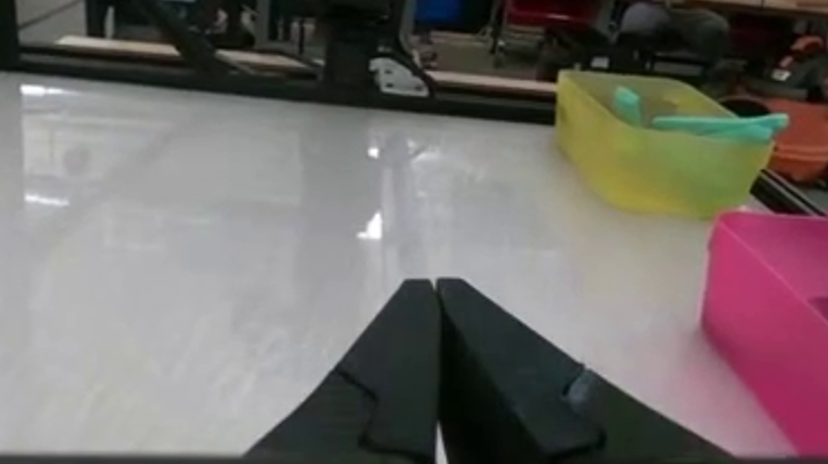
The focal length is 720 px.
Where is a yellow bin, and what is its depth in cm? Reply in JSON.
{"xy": [657, 170], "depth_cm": 54.7}
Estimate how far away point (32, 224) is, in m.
0.453
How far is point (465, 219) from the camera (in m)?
0.528
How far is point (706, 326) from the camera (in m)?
0.417
